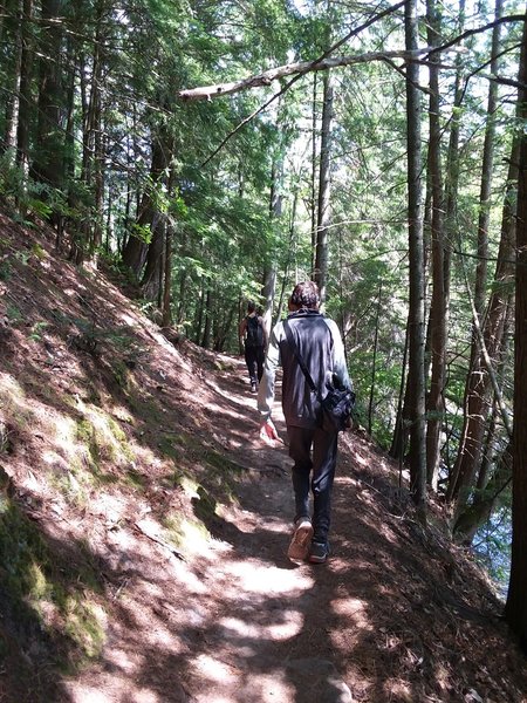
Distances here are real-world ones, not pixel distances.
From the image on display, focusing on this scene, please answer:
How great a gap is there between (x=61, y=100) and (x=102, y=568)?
940 cm

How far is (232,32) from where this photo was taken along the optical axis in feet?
44.6

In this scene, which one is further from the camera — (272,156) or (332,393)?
(272,156)

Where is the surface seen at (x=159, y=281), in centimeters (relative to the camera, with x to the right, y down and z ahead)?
(-292, -196, 1530)

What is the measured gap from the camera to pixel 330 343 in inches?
180

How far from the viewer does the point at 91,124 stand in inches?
383

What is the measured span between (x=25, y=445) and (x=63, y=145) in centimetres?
707

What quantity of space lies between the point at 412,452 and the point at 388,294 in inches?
283

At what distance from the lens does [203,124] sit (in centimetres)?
909

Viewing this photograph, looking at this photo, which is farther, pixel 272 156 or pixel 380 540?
pixel 272 156

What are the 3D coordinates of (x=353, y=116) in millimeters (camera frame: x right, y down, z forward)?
(2179, -5710, 13203)

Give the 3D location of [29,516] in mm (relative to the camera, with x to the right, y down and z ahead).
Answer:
(-1459, 1028, 3391)

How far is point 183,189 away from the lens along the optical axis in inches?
473

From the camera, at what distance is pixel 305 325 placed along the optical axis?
182 inches

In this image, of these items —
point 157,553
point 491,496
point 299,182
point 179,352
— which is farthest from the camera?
point 299,182

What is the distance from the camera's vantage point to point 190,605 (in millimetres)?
3895

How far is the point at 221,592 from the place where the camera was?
4.22 meters

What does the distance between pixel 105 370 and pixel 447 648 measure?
4235mm

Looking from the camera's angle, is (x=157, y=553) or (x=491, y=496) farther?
(x=491, y=496)

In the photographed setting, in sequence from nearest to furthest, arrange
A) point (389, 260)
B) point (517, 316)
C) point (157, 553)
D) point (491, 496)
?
point (157, 553)
point (517, 316)
point (491, 496)
point (389, 260)

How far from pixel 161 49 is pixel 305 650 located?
7.93 meters

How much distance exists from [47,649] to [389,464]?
924 centimetres

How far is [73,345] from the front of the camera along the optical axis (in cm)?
583
